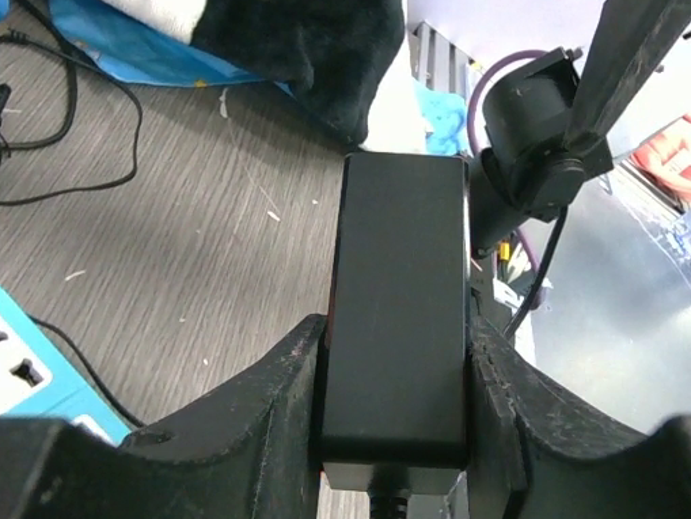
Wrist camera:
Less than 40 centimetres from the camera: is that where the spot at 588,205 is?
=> No.
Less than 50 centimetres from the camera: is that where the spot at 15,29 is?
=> Yes.
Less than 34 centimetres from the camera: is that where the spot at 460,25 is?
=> No.
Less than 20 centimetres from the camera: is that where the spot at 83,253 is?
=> No.
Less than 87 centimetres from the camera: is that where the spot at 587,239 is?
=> Yes.
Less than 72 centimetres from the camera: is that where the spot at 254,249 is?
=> Yes.
